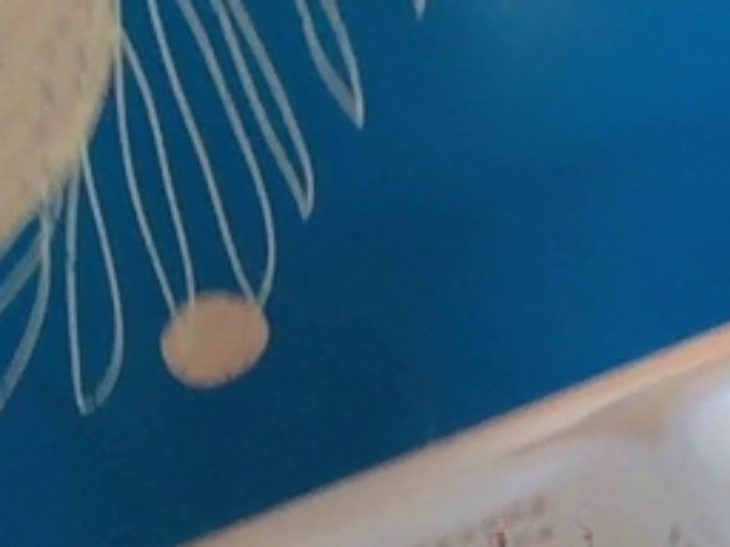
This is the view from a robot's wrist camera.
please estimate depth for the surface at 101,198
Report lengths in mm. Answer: 334 mm.
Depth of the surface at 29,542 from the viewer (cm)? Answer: 39.9 cm.
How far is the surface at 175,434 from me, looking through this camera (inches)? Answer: 15.4 in.
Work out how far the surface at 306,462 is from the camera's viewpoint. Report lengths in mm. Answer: 419 mm.
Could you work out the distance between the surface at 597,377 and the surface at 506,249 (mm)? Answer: 84 mm.
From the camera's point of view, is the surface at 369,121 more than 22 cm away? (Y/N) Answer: Y.
